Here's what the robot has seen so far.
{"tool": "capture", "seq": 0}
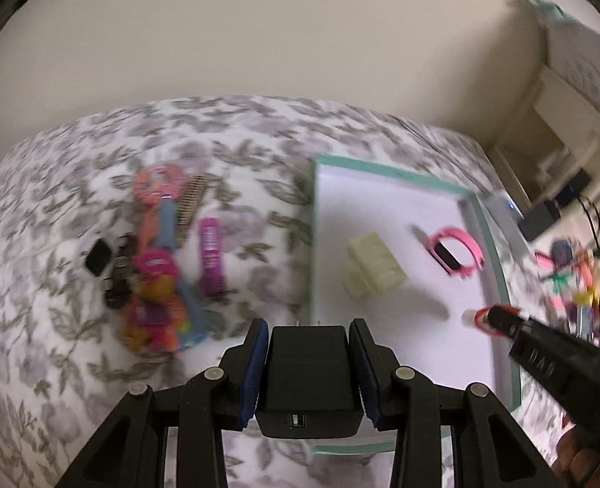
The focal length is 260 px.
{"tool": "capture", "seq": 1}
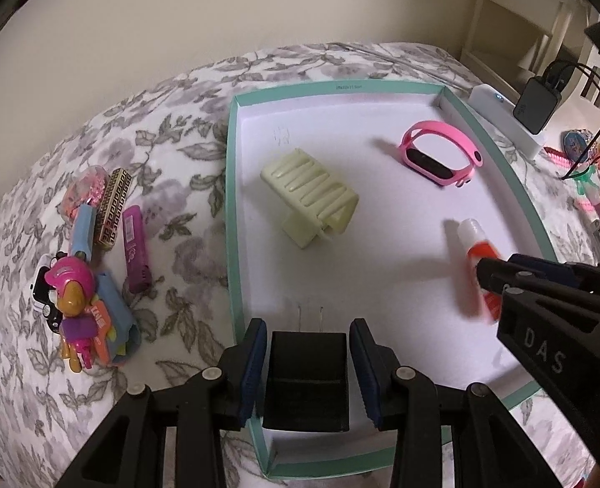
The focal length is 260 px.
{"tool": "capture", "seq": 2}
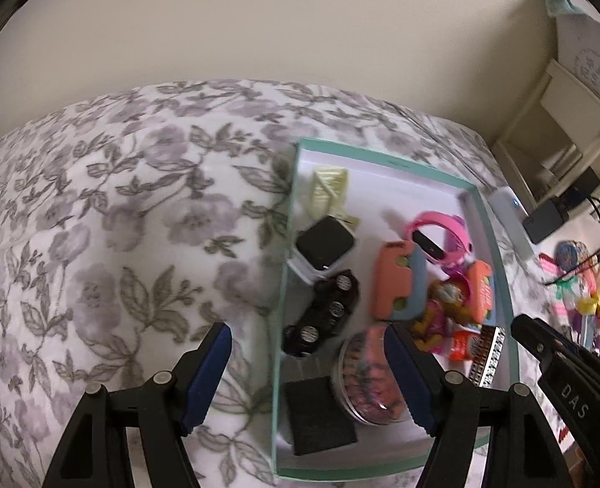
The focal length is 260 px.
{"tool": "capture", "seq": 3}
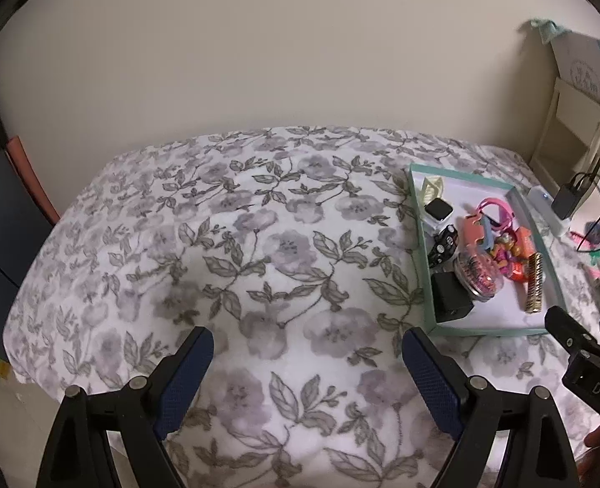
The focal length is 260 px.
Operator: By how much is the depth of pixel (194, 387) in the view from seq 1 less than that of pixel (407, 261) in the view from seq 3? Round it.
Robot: 0.25 metres
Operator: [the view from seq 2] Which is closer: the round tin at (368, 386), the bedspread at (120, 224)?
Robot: The round tin
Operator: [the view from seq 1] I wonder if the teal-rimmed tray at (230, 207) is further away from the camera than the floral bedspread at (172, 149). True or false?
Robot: False
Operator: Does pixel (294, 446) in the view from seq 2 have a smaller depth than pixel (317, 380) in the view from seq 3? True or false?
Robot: True
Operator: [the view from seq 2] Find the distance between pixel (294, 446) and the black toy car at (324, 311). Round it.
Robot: Approx. 0.09 metres
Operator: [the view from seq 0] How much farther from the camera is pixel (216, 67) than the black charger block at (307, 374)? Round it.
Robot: Approx. 0.27 metres
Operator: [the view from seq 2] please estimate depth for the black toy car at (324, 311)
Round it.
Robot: Approx. 0.17 metres
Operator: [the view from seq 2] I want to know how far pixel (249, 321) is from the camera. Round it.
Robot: Approx. 0.19 metres
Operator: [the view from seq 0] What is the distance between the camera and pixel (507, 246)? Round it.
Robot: Approx. 0.30 metres
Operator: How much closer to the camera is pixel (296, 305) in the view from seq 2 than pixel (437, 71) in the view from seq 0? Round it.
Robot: 0.17 metres
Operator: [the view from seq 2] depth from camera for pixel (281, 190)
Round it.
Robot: Approx. 0.25 metres
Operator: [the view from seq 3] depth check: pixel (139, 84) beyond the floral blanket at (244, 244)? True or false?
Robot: True
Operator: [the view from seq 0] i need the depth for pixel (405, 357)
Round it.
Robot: Approx. 0.21 metres
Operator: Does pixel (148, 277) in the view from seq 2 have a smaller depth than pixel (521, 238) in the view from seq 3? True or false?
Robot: True
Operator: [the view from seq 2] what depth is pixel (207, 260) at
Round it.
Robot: Approx. 0.21 metres
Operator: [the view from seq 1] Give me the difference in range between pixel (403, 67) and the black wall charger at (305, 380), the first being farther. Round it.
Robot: Approx. 0.18 metres
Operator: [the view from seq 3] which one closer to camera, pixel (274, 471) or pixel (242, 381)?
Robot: Pixel (274, 471)
